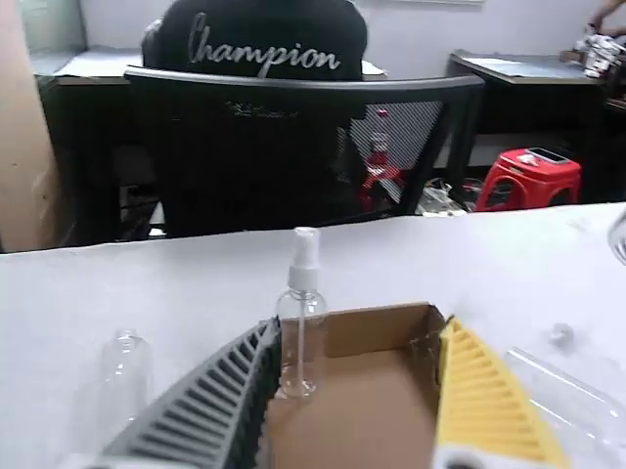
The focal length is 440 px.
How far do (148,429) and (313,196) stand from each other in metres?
0.64

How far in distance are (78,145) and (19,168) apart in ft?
1.61

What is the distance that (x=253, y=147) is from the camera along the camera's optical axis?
62.4cm

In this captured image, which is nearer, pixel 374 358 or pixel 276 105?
pixel 374 358

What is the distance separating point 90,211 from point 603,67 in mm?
2250

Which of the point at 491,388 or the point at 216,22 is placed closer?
the point at 491,388

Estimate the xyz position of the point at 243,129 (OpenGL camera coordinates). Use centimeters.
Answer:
(-9.7, 14.4, -60.0)

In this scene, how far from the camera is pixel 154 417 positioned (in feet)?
0.28

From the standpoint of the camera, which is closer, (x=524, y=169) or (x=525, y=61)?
(x=524, y=169)

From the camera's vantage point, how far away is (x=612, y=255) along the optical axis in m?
0.57

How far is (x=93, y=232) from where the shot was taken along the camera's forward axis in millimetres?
1616

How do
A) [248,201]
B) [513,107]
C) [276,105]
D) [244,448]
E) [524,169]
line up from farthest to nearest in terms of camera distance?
[513,107]
[524,169]
[248,201]
[276,105]
[244,448]

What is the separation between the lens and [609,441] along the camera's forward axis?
340 mm

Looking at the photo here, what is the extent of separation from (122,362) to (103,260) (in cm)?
18.9

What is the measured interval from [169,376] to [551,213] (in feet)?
1.92

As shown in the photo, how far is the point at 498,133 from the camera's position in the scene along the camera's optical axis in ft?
7.00

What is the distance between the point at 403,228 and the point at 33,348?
44.6 centimetres

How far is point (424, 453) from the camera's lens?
1.066 feet

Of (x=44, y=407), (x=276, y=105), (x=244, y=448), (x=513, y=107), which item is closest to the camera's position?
(x=244, y=448)

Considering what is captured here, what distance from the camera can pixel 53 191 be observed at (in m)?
1.29

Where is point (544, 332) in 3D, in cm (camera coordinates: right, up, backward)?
(23.0, -9.8, -44.4)

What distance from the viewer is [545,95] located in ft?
6.78

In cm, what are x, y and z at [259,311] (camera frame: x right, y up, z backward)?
(-5.6, -7.8, -45.3)
